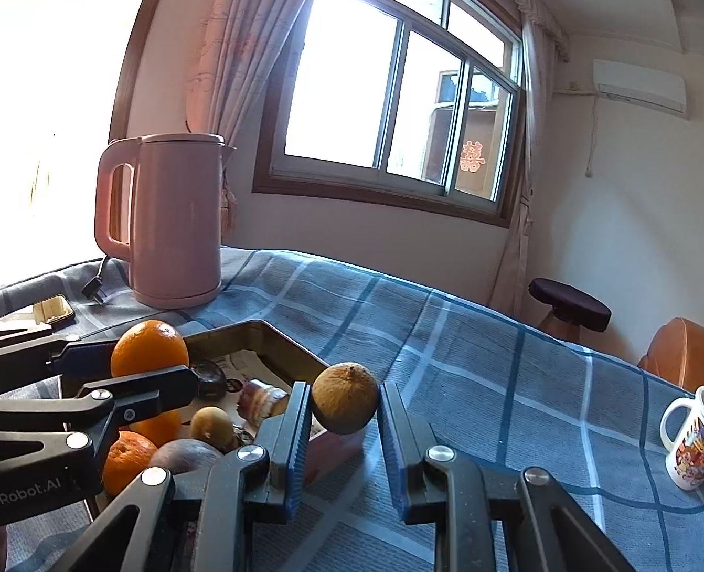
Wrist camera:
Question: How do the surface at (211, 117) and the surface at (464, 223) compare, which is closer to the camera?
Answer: The surface at (211, 117)

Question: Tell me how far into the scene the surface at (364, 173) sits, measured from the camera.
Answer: 141 cm

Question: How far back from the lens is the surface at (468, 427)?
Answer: 26 cm

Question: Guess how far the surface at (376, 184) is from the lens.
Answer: 147 cm

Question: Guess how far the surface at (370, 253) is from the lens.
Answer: 152 cm

